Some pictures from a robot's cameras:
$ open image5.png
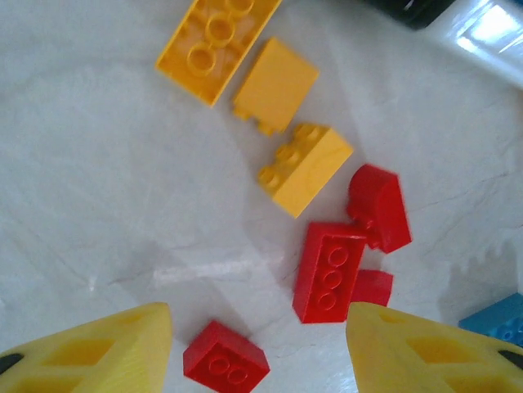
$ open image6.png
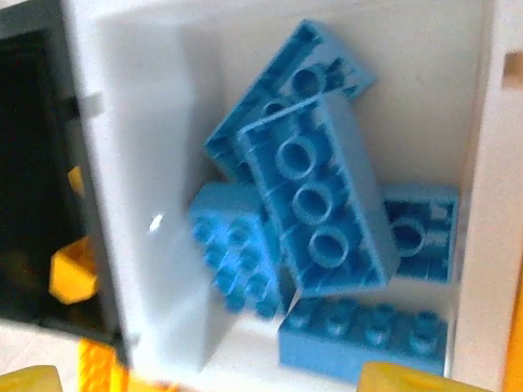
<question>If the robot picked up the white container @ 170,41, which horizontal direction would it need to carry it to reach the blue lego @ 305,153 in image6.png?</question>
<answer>right</answer>
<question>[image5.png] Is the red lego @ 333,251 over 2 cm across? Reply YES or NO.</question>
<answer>YES.</answer>
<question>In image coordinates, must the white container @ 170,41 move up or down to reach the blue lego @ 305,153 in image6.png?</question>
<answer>down</answer>
